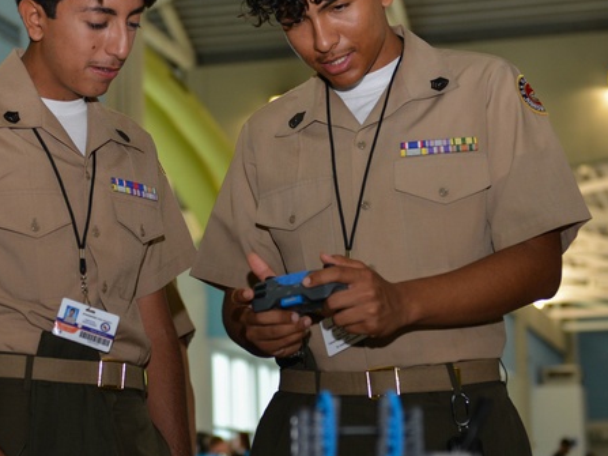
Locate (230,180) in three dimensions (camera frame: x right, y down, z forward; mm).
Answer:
(-144, -93, 2687)

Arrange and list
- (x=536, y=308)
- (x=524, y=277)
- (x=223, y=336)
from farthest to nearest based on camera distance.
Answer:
(x=536, y=308)
(x=223, y=336)
(x=524, y=277)

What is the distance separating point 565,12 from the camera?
13.8 metres

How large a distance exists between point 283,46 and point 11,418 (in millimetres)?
11882

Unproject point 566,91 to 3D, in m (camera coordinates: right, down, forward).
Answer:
(2.52, -1.32, 13.45)

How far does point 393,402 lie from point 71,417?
3.78 feet

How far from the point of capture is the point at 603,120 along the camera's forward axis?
13.2 metres

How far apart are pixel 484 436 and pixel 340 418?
240mm

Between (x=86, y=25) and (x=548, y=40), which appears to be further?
(x=548, y=40)

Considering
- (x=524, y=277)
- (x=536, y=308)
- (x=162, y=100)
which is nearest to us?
(x=524, y=277)

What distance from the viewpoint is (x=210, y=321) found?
1760 centimetres

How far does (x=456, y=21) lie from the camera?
13.8 metres

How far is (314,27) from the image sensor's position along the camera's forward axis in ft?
7.82

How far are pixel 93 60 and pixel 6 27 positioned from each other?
6.39 meters

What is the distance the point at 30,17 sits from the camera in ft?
8.22

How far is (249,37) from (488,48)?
241 centimetres

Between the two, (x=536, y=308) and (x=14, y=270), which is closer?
(x=14, y=270)

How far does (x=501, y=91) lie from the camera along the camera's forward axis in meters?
2.45

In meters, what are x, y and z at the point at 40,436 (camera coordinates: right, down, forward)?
(-0.44, 0.35, 2.31)

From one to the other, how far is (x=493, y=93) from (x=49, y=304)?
0.87m

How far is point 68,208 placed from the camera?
249cm

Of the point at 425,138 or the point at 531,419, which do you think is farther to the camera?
the point at 531,419

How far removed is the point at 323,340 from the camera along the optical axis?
238cm
